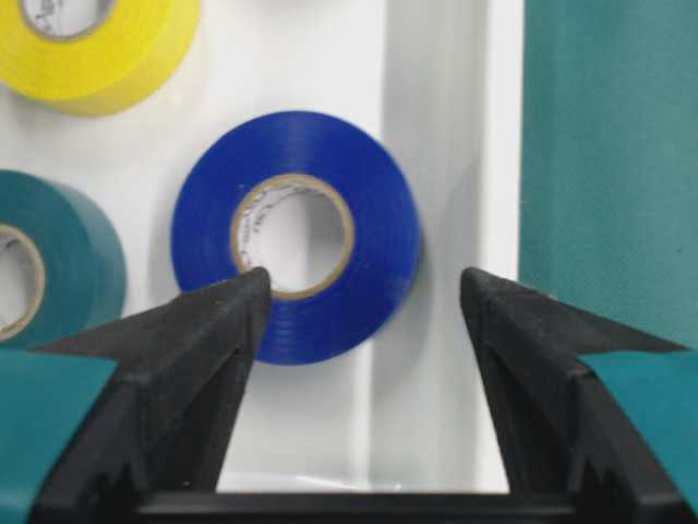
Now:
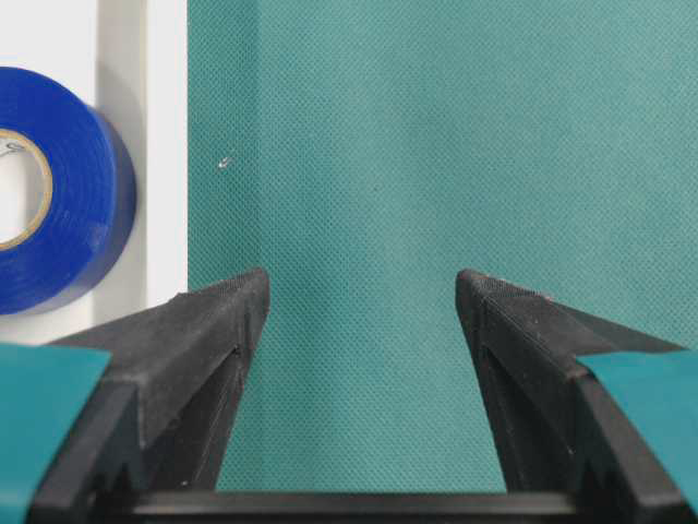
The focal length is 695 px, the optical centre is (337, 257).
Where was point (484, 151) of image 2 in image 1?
out of view
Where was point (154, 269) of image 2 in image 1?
hidden
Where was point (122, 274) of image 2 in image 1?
[404, 325]
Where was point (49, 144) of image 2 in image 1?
[351, 193]
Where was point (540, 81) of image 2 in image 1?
out of view
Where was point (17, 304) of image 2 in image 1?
[315, 354]
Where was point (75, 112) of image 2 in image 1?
[378, 161]
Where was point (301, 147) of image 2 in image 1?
[598, 202]
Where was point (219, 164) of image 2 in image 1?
hidden
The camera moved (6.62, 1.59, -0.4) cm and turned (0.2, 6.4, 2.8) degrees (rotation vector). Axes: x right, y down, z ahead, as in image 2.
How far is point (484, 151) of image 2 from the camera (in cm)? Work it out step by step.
Match in image 1: out of view, so can't triangulate
Depth ≈ 22.0 cm
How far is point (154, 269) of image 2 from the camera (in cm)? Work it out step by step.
Match in image 1: hidden, so can't triangulate
Depth ≈ 18.1 cm
